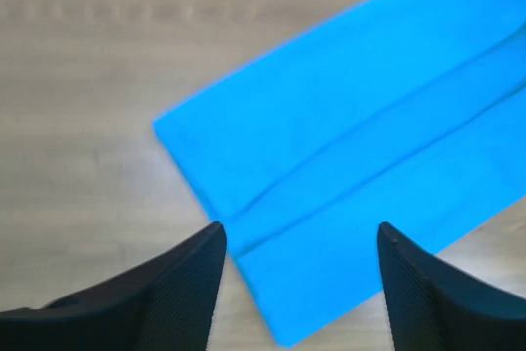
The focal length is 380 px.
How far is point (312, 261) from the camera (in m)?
0.345
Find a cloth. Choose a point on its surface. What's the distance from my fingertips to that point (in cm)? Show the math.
Where the fingertips would meet: pixel (299, 231), depth ≈ 14.9 cm
Cloth: pixel (420, 110), depth ≈ 35.8 cm
Ahead = object depth − fingertip depth = 35.8 − 14.9 = 20.9 cm
Right of the fingertips ≈ 10.5 cm
Down from the fingertips ≈ -8.7 cm
Total distance = √(ahead² + right² + down²) = √(20.9² + 10.5² + (-8.7)²) = 25.0 cm
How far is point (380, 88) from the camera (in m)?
0.353
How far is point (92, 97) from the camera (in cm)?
33.1
